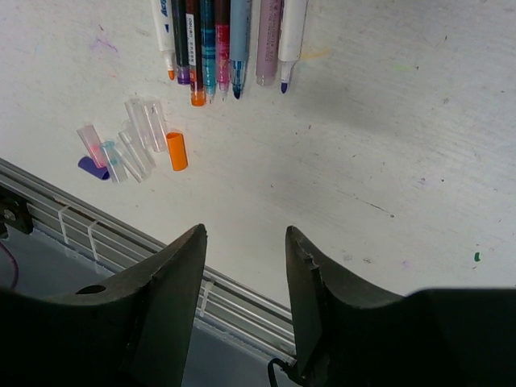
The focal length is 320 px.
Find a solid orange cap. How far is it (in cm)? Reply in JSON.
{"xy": [174, 139], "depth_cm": 24.8}
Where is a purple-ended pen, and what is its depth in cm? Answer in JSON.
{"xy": [264, 60], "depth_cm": 18.9}
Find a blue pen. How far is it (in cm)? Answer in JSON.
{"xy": [240, 34], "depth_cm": 18.4}
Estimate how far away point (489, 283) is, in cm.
22.1
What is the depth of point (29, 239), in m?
0.48
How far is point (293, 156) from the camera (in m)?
0.23
